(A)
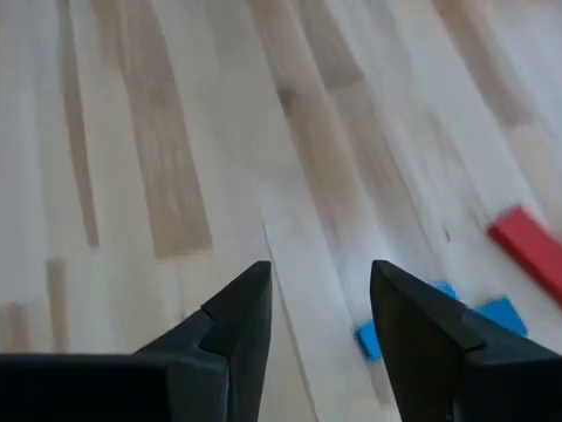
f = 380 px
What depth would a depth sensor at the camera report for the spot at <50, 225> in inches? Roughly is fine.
It's roughly 12 inches from the lens.
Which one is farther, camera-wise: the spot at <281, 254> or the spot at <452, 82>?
The spot at <452, 82> is further.
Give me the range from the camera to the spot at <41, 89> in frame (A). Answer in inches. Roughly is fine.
14 inches from the camera.
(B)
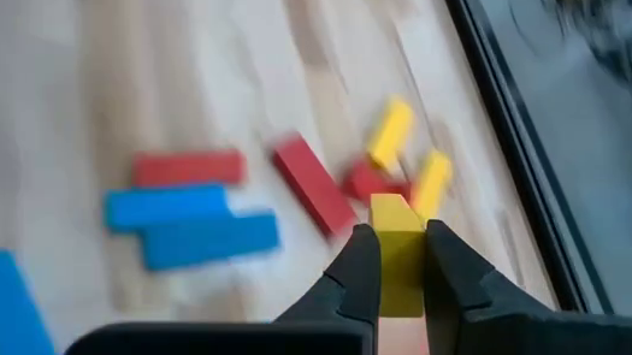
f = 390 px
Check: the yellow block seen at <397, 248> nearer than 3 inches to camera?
Nope
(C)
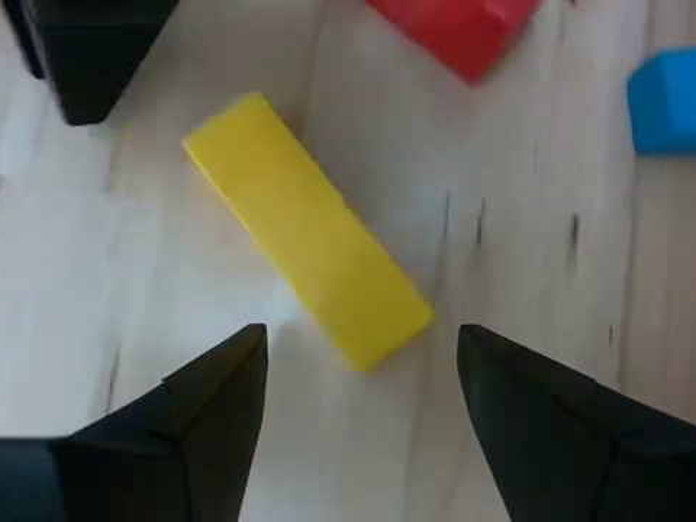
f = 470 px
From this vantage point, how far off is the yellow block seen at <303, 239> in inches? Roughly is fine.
Its depth is about 5 inches.
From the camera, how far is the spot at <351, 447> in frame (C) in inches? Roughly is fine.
Somewhere near 5 inches.
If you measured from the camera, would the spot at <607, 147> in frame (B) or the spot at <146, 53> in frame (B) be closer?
the spot at <146, 53> in frame (B)
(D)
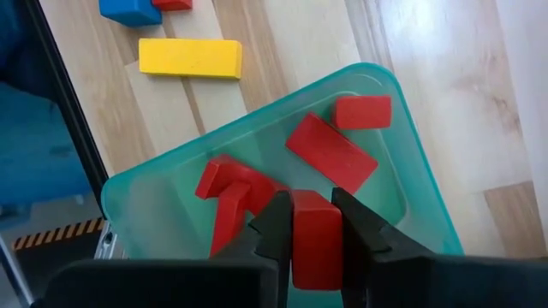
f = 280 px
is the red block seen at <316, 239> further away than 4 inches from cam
Nope
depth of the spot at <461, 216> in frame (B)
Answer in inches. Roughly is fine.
15 inches or so.
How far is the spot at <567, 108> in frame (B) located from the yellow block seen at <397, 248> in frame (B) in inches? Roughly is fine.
Straight line: 99 inches.
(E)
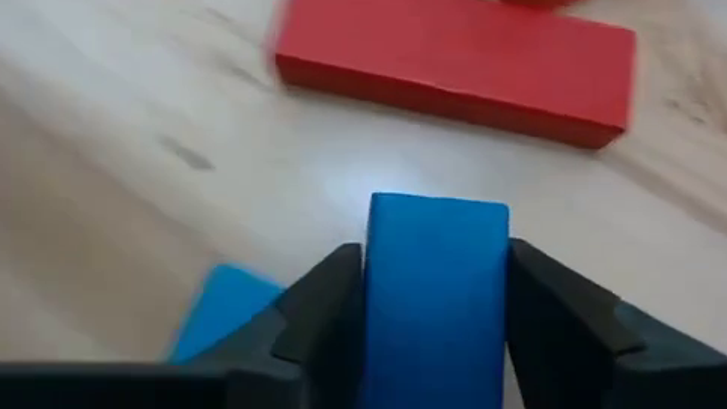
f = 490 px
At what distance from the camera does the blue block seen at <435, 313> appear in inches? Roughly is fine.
Looks like 4 inches.
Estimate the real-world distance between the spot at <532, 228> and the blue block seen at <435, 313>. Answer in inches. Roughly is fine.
I'd say 2 inches.
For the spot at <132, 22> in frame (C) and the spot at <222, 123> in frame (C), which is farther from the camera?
The spot at <222, 123> in frame (C) is the farther one.
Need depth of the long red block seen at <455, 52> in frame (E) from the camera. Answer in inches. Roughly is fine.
Looks like 5 inches.
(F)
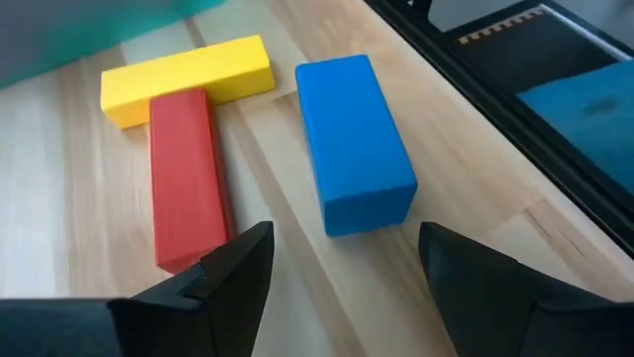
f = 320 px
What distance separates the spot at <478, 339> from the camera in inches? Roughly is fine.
It's about 3 inches away.
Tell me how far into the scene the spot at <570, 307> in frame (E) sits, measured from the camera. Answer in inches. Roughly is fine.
Looks like 3 inches.
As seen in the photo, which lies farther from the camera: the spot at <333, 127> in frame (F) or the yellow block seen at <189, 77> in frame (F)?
It would be the yellow block seen at <189, 77> in frame (F).
